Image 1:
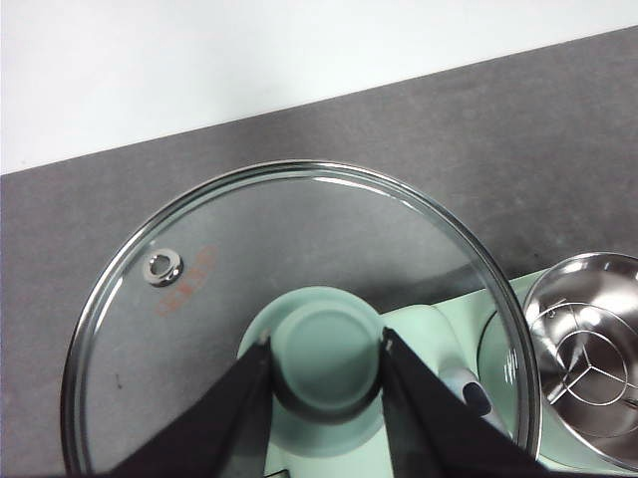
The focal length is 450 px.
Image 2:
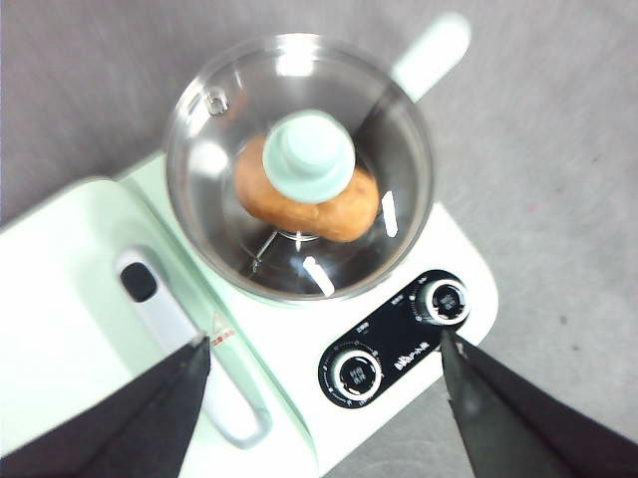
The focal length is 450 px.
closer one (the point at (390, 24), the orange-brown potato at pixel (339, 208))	The orange-brown potato at pixel (339, 208)
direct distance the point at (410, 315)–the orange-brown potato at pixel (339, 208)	0.12 m
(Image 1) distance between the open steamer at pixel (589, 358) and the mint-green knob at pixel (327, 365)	0.37 m
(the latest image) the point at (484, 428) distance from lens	0.10 m
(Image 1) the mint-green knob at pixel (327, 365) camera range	0.11 m
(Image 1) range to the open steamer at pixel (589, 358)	0.39 m
